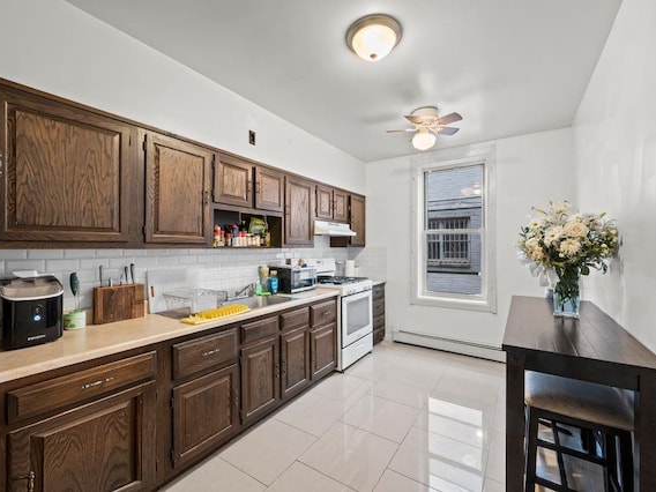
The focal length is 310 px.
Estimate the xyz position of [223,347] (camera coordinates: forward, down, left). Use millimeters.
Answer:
(2109, 695, 722)

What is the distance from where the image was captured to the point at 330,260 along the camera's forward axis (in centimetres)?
435

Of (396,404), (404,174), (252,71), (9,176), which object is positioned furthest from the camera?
(404,174)

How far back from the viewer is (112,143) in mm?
1826

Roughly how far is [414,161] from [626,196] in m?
2.95

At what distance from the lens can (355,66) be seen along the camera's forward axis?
2.27m

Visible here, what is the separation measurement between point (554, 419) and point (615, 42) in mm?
2119

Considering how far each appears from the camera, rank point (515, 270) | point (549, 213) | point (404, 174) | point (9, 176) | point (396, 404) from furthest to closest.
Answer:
1. point (404, 174)
2. point (515, 270)
3. point (396, 404)
4. point (549, 213)
5. point (9, 176)

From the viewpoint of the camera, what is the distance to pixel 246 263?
10.2ft

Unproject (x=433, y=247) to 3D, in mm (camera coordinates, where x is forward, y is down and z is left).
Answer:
(4398, 23, -1492)

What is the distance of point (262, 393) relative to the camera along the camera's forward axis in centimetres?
244

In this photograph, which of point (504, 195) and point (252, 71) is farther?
point (504, 195)

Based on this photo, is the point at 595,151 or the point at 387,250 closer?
the point at 595,151

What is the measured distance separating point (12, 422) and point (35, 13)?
1.96 meters

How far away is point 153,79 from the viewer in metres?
2.08

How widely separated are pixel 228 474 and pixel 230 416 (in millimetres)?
344

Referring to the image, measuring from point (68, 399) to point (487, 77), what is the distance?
3347 mm

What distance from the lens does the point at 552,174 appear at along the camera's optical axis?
3.53 m

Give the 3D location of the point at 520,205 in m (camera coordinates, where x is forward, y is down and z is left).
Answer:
(3.70, -0.49, -2.28)

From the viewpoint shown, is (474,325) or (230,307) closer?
(230,307)

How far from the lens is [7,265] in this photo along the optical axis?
166 centimetres

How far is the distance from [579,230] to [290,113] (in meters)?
2.57

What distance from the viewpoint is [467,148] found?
13.2 ft
